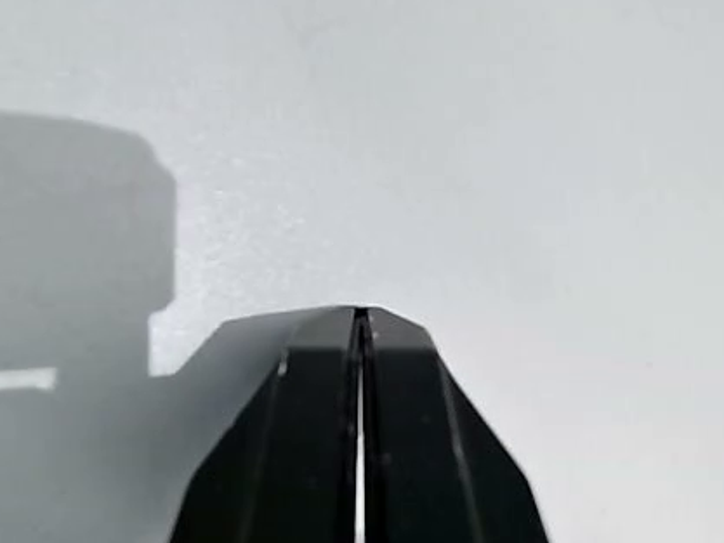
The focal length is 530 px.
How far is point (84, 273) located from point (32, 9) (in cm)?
4.1

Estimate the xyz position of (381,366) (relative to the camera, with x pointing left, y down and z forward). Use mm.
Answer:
(-3, 14, 76)

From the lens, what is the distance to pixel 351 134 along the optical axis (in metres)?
0.097

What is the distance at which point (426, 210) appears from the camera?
10.1 centimetres

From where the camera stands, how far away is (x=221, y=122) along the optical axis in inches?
3.64

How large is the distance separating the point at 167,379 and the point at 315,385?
0.032 metres

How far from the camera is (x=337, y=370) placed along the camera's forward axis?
77 mm

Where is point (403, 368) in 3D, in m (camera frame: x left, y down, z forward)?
(-0.006, 0.014, 0.076)

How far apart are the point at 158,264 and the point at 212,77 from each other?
3.3cm

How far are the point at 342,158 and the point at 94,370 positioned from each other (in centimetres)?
5.6

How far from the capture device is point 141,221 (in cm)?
8.9

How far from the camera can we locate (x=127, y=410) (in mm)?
88

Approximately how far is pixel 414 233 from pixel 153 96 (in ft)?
0.166

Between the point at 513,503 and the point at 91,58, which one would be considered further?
the point at 91,58

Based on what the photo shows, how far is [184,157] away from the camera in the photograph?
0.299ft

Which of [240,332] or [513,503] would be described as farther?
[240,332]

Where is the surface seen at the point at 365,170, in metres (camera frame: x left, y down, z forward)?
(-0.001, -0.019, 0.098)

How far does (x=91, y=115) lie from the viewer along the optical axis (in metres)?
0.085

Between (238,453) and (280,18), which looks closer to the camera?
(238,453)

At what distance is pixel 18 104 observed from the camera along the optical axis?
0.081 meters
